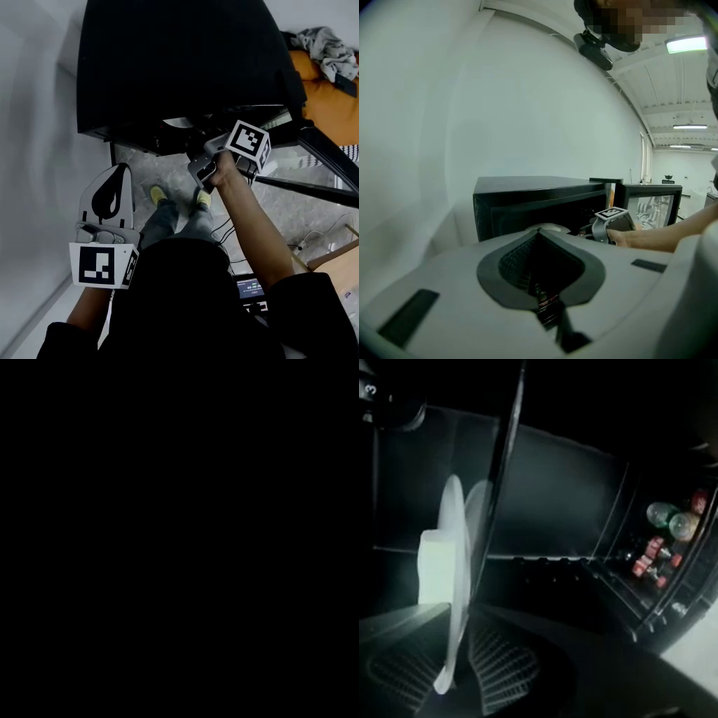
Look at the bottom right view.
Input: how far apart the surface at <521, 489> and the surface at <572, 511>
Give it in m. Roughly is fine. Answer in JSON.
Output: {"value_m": 0.12}
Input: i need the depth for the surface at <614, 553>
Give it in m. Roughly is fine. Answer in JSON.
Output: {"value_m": 0.50}
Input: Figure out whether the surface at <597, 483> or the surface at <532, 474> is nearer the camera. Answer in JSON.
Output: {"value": "surface at <532, 474>"}
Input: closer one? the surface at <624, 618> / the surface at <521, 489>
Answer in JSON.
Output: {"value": "surface at <521, 489>"}
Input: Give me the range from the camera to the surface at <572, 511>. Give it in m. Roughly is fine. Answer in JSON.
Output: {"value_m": 0.38}
